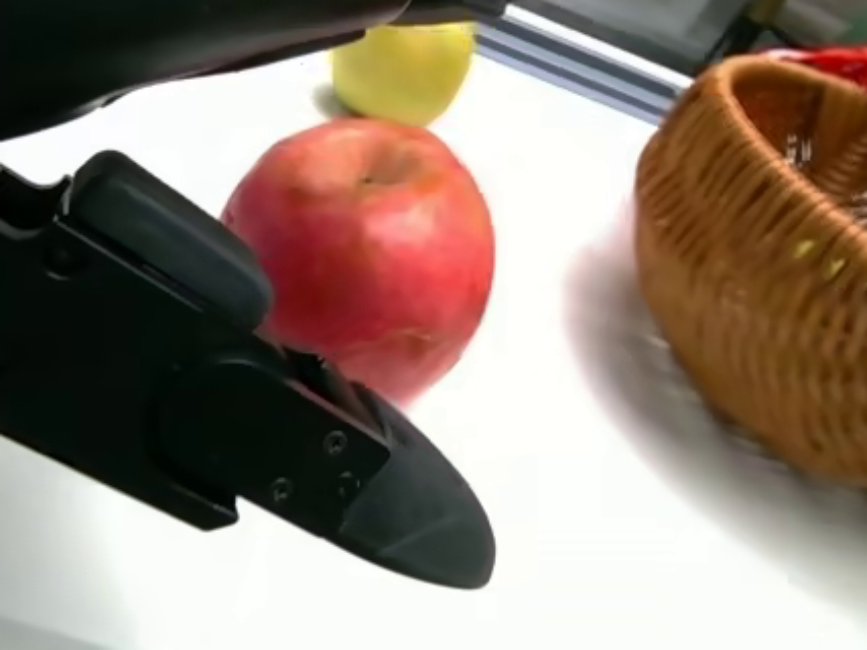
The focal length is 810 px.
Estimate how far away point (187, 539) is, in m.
0.163
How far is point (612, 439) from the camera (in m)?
0.236
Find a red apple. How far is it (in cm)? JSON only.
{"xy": [364, 220], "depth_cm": 16.9}
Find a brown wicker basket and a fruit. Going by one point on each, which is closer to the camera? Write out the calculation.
Brown wicker basket: at (841, 254), depth ≈ 19.7 cm
Fruit: at (401, 74), depth ≈ 31.5 cm
Compare the depths: 19.7 < 31.5
Closer: brown wicker basket
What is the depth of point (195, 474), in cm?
9.3
